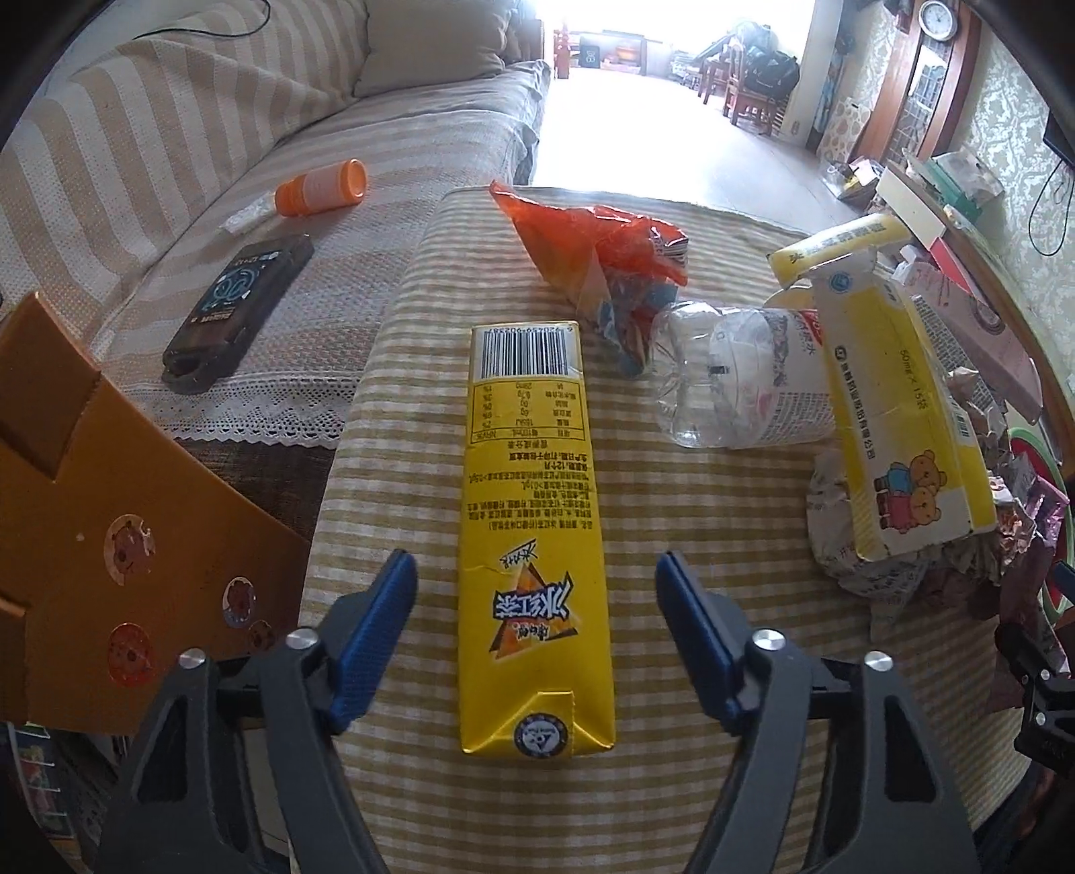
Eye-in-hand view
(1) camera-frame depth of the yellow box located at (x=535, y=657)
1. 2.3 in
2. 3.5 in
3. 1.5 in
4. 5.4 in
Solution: 2. 3.5 in
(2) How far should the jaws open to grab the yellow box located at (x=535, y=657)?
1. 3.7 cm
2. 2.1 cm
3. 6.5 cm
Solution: 1. 3.7 cm
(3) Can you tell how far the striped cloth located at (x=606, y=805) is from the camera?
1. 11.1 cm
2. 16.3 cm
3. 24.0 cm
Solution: 1. 11.1 cm
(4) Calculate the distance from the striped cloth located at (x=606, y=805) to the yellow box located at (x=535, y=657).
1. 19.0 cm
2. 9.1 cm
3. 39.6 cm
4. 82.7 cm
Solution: 2. 9.1 cm
